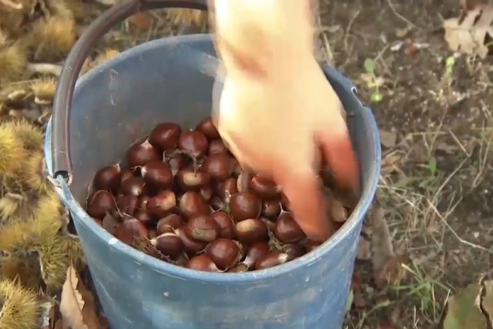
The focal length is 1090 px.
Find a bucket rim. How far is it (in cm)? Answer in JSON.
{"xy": [201, 274], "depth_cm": 91.7}
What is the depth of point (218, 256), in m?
1.043
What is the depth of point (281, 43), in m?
0.843
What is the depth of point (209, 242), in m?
1.070
